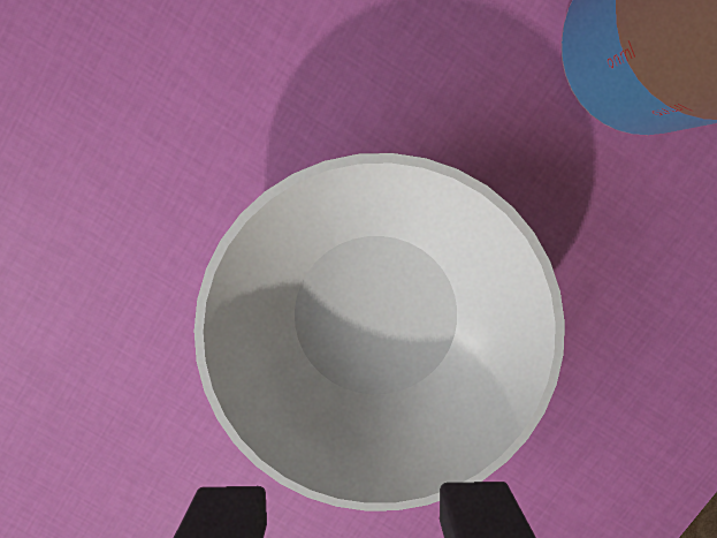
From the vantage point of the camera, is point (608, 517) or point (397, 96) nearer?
point (397, 96)

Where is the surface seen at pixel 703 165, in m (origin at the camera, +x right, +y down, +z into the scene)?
(0.131, -0.039, 0.185)

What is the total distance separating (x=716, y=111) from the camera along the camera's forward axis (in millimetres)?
133

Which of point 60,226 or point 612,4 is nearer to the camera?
point 612,4

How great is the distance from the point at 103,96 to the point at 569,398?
21.8 cm

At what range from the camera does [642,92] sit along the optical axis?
5.65 inches

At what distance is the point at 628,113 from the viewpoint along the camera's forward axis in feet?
0.523

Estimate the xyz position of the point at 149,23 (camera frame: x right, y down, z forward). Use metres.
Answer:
(-0.077, -0.090, 0.178)

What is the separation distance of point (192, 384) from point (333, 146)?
0.112 m

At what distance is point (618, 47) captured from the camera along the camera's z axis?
5.52 inches

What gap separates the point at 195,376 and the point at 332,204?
93 mm

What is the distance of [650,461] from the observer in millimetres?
204

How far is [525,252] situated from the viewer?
0.158 meters

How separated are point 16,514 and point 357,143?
0.705ft

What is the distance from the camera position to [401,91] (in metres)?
0.182

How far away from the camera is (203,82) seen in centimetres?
18.2

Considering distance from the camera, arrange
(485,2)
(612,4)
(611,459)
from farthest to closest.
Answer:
(611,459), (485,2), (612,4)

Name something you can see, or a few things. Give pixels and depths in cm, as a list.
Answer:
- bowl (379, 331): 19.2 cm
